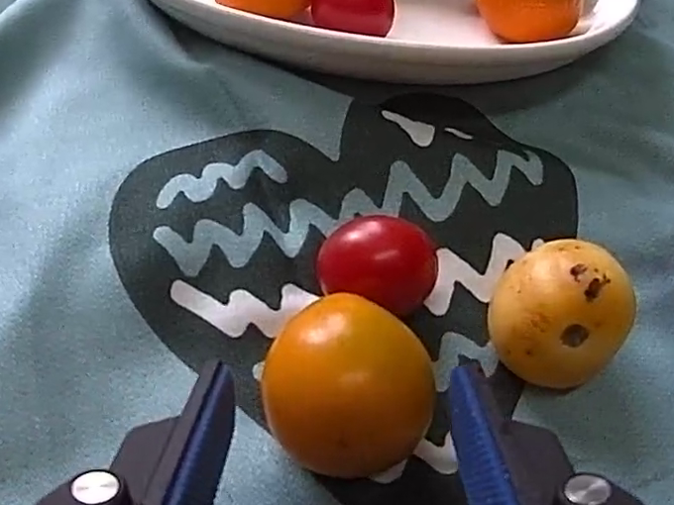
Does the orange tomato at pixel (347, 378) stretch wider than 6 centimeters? nope
